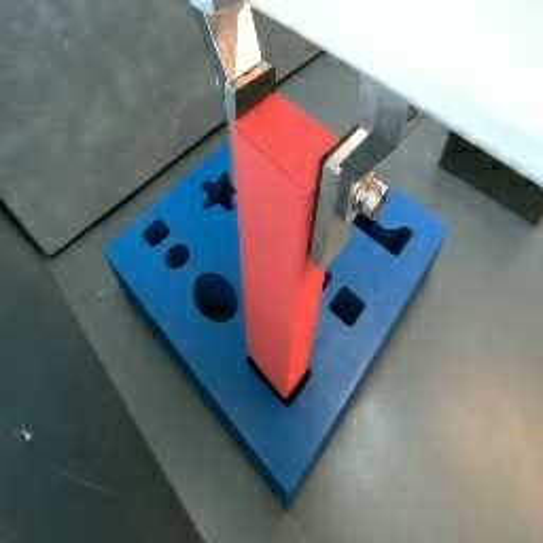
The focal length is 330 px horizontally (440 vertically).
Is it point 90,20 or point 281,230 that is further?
point 90,20

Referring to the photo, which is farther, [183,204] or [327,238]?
[183,204]

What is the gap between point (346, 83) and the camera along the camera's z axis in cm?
51.2

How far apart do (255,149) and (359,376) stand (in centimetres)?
16.2

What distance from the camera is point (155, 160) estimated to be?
421 mm

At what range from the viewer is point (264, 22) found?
0.480 metres

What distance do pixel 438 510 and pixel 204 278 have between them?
22.6cm

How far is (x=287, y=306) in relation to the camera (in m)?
0.165

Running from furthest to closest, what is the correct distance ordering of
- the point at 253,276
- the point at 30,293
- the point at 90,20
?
the point at 90,20
the point at 30,293
the point at 253,276

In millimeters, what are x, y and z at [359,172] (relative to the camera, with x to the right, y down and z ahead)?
(32, -25, 111)

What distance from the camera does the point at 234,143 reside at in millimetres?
136

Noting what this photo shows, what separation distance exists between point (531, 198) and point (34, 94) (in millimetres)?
541

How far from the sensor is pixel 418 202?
0.387m

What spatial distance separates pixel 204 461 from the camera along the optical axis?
26.2cm

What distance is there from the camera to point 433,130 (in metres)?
0.450

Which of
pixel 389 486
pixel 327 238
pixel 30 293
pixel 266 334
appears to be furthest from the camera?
pixel 30 293

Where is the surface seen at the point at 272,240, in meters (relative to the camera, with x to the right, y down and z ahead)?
(0.003, -0.011, 0.147)

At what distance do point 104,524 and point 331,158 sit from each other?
0.580 ft

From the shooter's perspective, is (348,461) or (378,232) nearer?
(348,461)

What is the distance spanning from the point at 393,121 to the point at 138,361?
27.5 centimetres

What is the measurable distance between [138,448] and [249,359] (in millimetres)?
100

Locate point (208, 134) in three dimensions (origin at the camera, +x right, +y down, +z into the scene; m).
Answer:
(-0.079, -0.146, 0.464)

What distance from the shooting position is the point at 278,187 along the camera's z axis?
12.7cm
